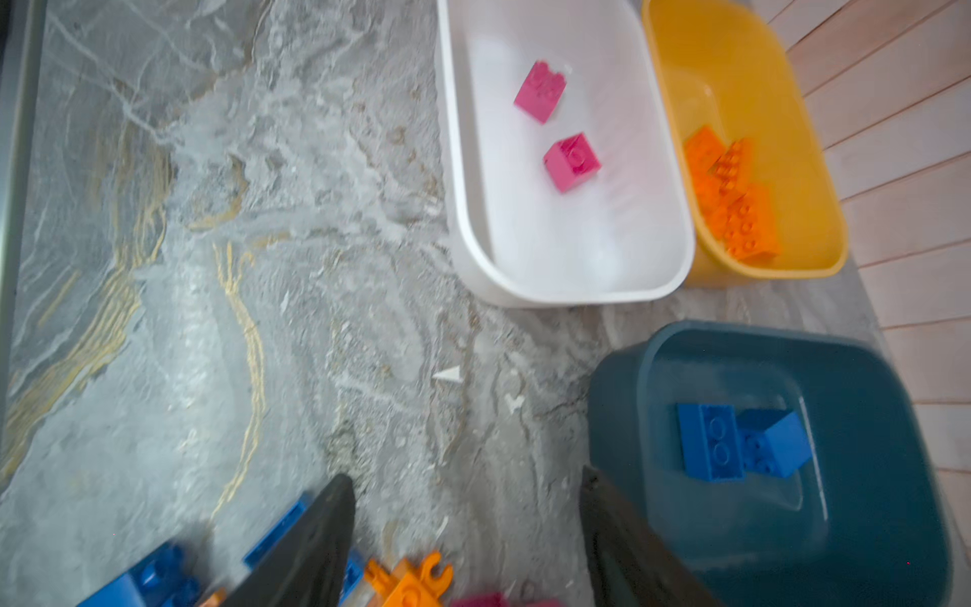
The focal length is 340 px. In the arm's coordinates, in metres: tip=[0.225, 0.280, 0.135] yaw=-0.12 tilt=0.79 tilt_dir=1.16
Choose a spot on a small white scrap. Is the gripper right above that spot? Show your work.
Small white scrap: pixel (450, 374)
Going straight down, the gripper lands at: (402, 443)
Error right in the image ≈ 0.030 m
Error up in the image ≈ 0.039 m
Image right, in the arm's axes = (cos(yaw), sin(yaw)) = (cos(-0.12), sin(-0.12)) = (0.993, -0.120)
Image up, in the arm's axes = (-sin(yaw), cos(yaw)) = (0.120, 0.993)
Move = error right × image right + error up × image up = 0.030 × (0.993, -0.120) + 0.039 × (0.120, 0.993) = (0.034, 0.035) m
New position = tip + move = (0.225, 0.280) + (0.034, 0.035) = (0.259, 0.315) m
Distance to move = √(0.034² + 0.035²) = 0.049 m
Lined up (within 0.02 m)? 0.049 ≥ 0.02, so no
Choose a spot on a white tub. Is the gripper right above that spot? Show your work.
White tub: pixel (598, 243)
Going straight down, the gripper lands at: (402, 443)
Error right in the image ≈ 0.155 m
Error up in the image ≈ 0.138 m
Image right, in the arm's axes = (cos(yaw), sin(yaw)) = (cos(-0.12), sin(-0.12)) = (0.993, -0.120)
Image up, in the arm's axes = (-sin(yaw), cos(yaw)) = (0.120, 0.993)
Move = error right × image right + error up × image up = 0.155 × (0.993, -0.120) + 0.138 × (0.120, 0.993) = (0.170, 0.118) m
New position = tip + move = (0.225, 0.280) + (0.170, 0.118) = (0.395, 0.398) m
Distance to move = √(0.170² + 0.118²) = 0.207 m
Lined up (within 0.02 m)? 0.207 ≥ 0.02, so no
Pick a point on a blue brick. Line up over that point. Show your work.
Blue brick: pixel (709, 433)
Going straight down, the gripper lands at: (402, 443)
Error right in the image ≈ 0.217 m
Error up in the image ≈ 0.000 m
Image right, in the arm's axes = (cos(yaw), sin(yaw)) = (cos(-0.12), sin(-0.12)) = (0.993, -0.120)
Image up, in the arm's axes = (-sin(yaw), cos(yaw)) = (0.120, 0.993)
Move = error right × image right + error up × image up = 0.217 × (0.993, -0.120) + 0.000 × (0.120, 0.993) = (0.215, -0.026) m
New position = tip + move = (0.225, 0.280) + (0.215, -0.026) = (0.440, 0.254) m
Distance to move = √(0.215² + (-0.026)²) = 0.217 m
Lined up before moving (within 0.02 m)? 0.217 ≥ 0.02, so no
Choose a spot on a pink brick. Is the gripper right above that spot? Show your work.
Pink brick: pixel (541, 91)
Going straight down, the gripper lands at: (402, 443)
Error right in the image ≈ 0.099 m
Error up in the image ≈ 0.250 m
Image right, in the arm's axes = (cos(yaw), sin(yaw)) = (cos(-0.12), sin(-0.12)) = (0.993, -0.120)
Image up, in the arm's axes = (-sin(yaw), cos(yaw)) = (0.120, 0.993)
Move = error right × image right + error up × image up = 0.099 × (0.993, -0.120) + 0.250 × (0.120, 0.993) = (0.128, 0.236) m
New position = tip + move = (0.225, 0.280) + (0.128, 0.236) = (0.353, 0.516) m
Distance to move = √(0.128² + 0.236²) = 0.268 m
Lined up (within 0.02 m)? 0.268 ≥ 0.02, so no
